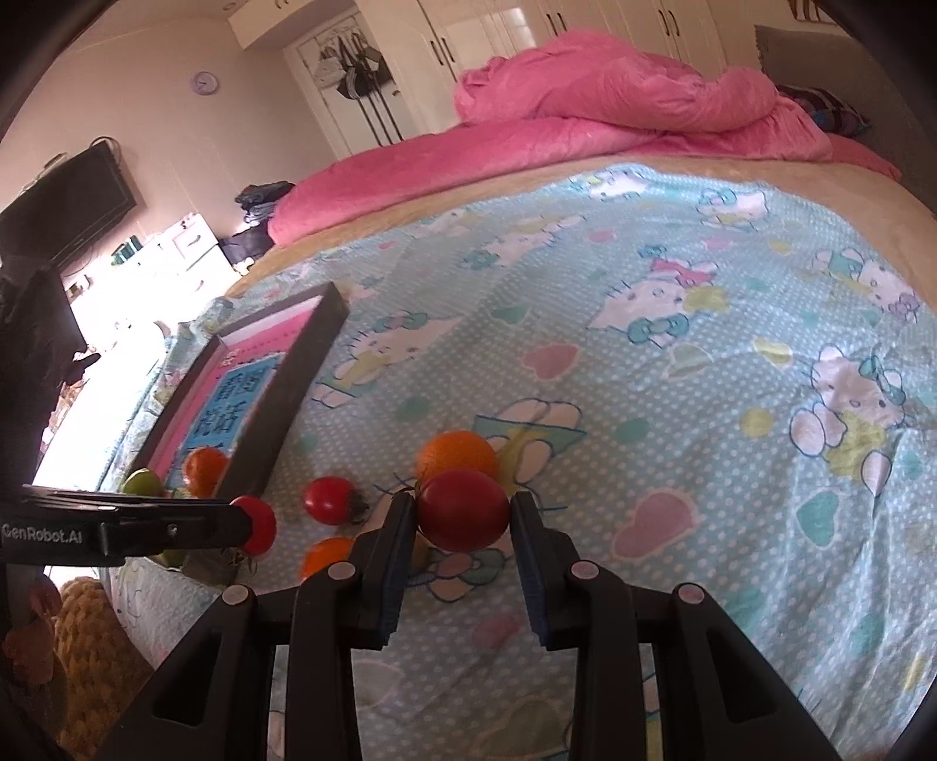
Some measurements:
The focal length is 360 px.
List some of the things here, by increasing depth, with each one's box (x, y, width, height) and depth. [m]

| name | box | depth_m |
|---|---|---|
| orange fruit | [300, 537, 54, 43] | 0.148 |
| orange fruit | [416, 430, 83, 53] | 0.162 |
| orange fruit | [182, 447, 46, 52] | 0.206 |
| shallow rectangular box | [131, 283, 217, 217] | 0.310 |

